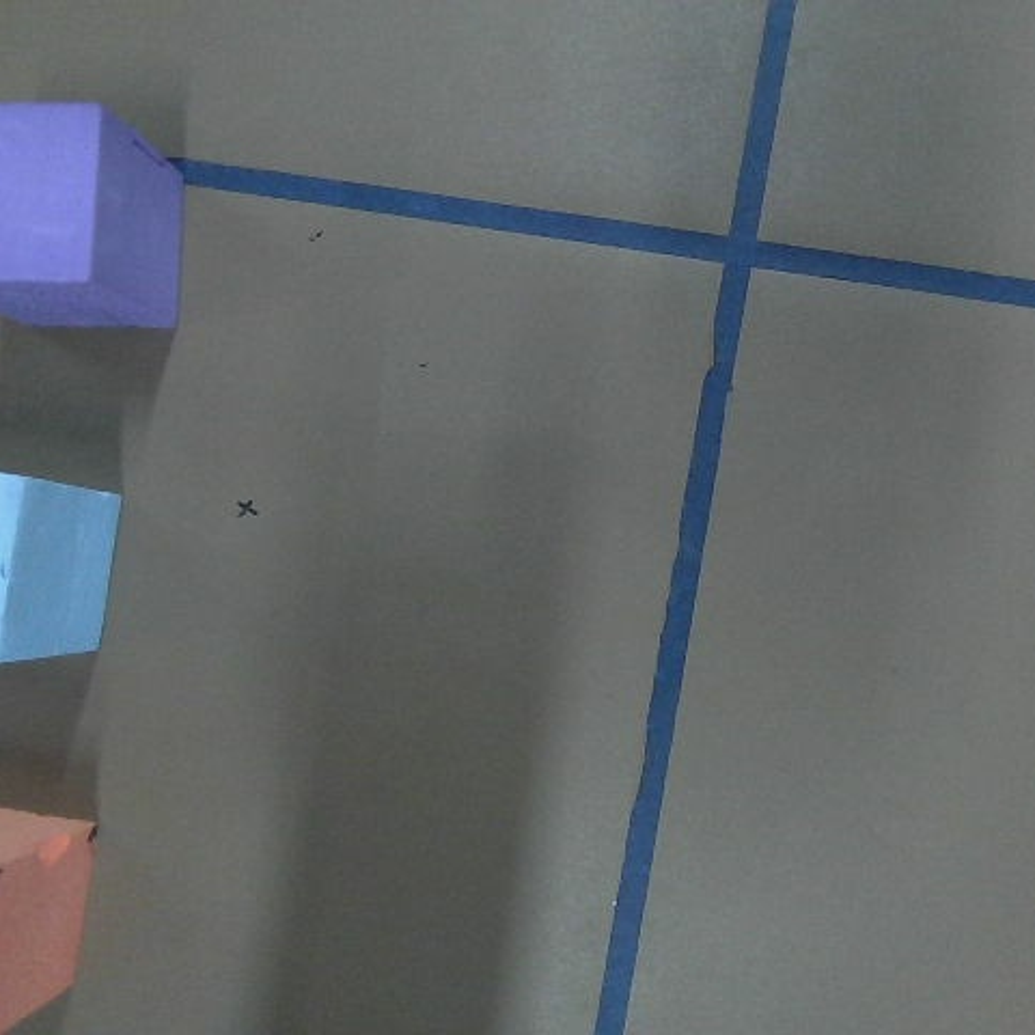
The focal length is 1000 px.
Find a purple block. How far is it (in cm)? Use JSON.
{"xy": [50, 203], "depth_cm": 32.4}
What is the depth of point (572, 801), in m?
0.362
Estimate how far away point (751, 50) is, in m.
0.375
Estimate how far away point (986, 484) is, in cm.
36.1
